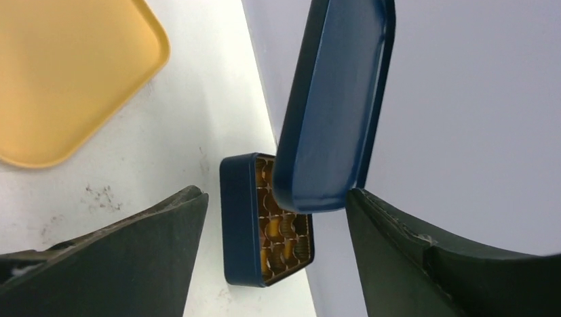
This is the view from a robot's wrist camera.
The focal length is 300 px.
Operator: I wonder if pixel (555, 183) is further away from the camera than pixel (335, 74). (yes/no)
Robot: Yes
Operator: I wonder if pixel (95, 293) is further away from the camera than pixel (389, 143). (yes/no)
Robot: No
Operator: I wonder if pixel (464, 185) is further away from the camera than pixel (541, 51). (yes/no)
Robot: Yes
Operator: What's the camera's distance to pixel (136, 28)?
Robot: 12.8 inches
